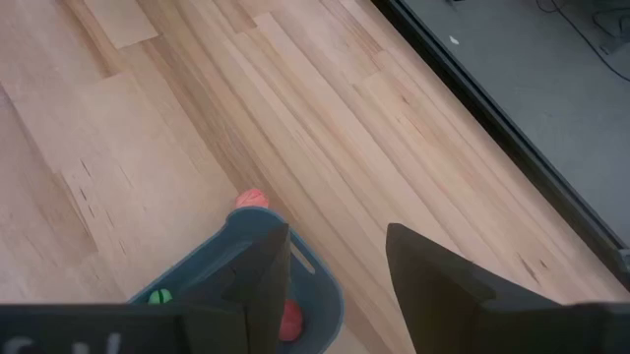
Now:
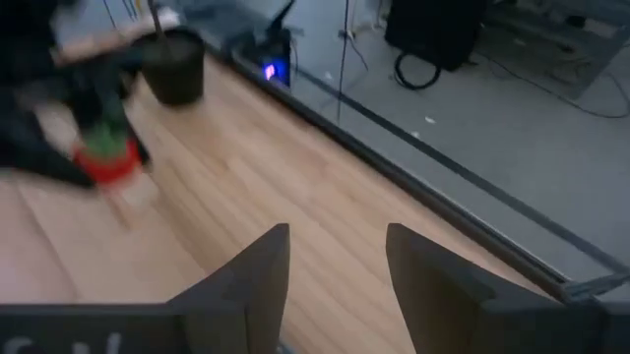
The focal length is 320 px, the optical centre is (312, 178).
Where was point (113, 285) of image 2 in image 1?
[86, 144]
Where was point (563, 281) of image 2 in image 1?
[622, 248]
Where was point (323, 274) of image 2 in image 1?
[359, 185]
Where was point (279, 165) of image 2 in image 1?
[319, 35]
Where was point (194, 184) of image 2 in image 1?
[204, 32]
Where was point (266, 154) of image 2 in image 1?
[304, 17]
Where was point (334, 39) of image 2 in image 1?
out of view
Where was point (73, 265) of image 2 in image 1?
[26, 106]
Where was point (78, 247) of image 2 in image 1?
[34, 82]
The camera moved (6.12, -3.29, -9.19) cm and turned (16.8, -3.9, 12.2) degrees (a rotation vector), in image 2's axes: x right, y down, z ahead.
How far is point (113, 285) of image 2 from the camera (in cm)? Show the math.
In image 1: (86, 144)
Lens distortion: small
Without the rotation = (86, 144) rotated by (-16.8, 3.9, -12.2) degrees = (118, 284)
Disparity in x = 118 − 113 = 5 px, too small to triangulate
Estimated depth ≈ 35.6 cm
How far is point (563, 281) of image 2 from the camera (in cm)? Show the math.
In image 1: (622, 248)
Lens distortion: small
Without the rotation = (622, 248) rotated by (-16.8, 3.9, -12.2) degrees = (718, 280)
Disparity in x = 718 − 563 = 155 px
Pixels from centre = 718 − 312 = 406 px
Depth = (focal length × move right − pixels from centre × move ahead) / disparity = (320 × 6.12 − 406 × (-9.19)) / 155 = (1958.4 − (-3731.14)) / 155 = 5689.54 / 155 = 36.7 cm
